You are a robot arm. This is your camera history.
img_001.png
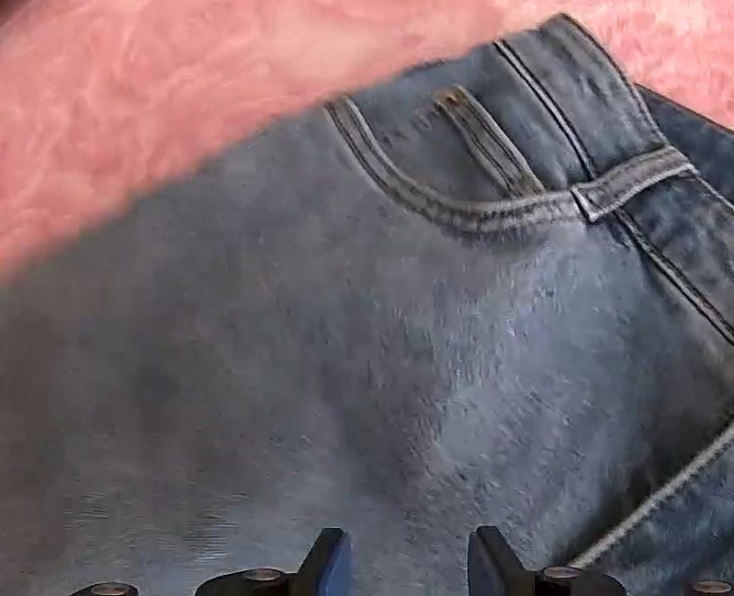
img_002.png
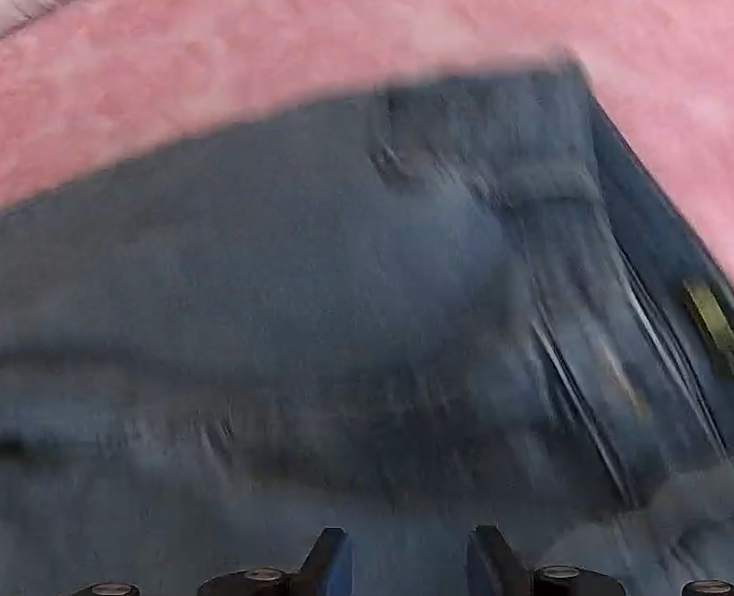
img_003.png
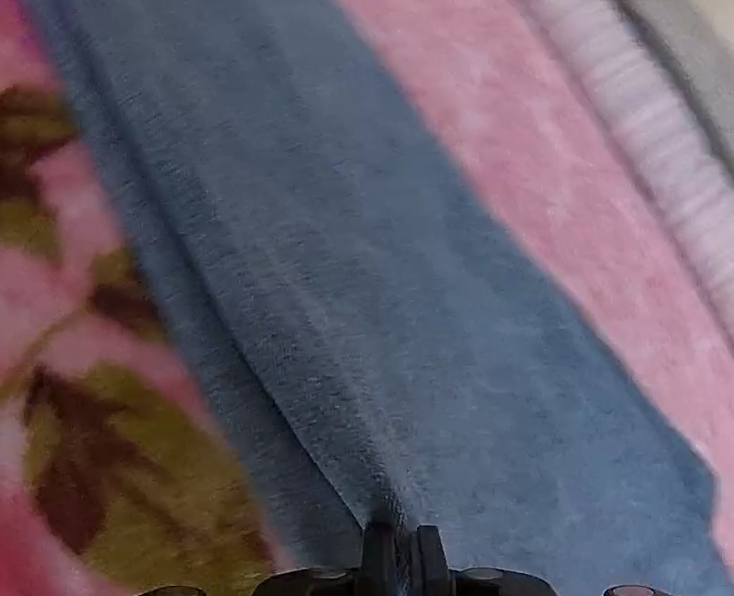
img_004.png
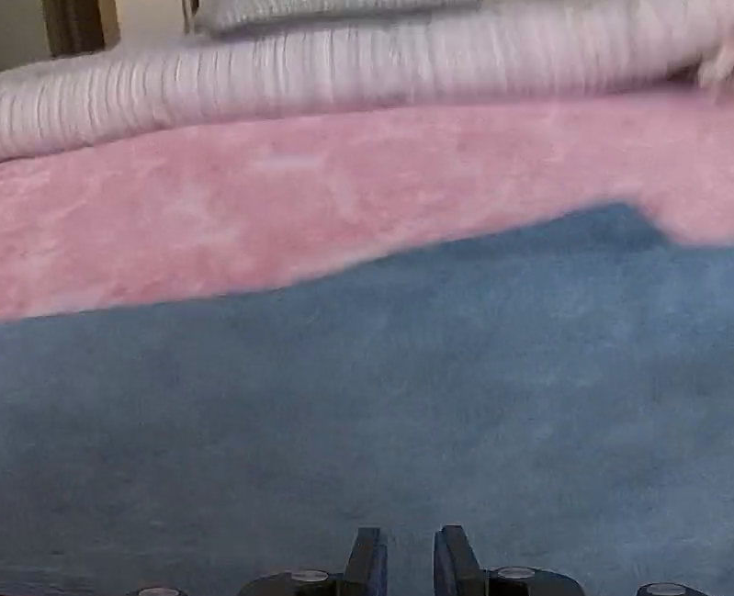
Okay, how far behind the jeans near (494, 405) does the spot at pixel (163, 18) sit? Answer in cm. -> about 192.9 centimetres
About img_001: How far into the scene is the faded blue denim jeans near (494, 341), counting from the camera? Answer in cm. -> about 21.0 centimetres
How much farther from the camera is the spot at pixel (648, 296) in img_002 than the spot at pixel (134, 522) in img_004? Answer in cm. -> 5.4 centimetres
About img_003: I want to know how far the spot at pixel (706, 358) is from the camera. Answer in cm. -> about 68.9 centimetres
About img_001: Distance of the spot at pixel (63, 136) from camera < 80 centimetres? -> yes
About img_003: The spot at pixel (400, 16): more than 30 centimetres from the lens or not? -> yes
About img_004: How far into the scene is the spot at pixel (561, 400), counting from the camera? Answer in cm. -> about 23.4 centimetres
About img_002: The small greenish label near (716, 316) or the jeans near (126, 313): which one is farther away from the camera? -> the jeans
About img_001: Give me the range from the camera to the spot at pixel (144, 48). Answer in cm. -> about 43.7 centimetres
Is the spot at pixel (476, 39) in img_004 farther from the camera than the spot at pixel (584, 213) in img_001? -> yes
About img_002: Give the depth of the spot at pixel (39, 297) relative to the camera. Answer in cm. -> about 34.4 centimetres
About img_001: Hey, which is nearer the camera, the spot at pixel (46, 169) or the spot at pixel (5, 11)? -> the spot at pixel (46, 169)
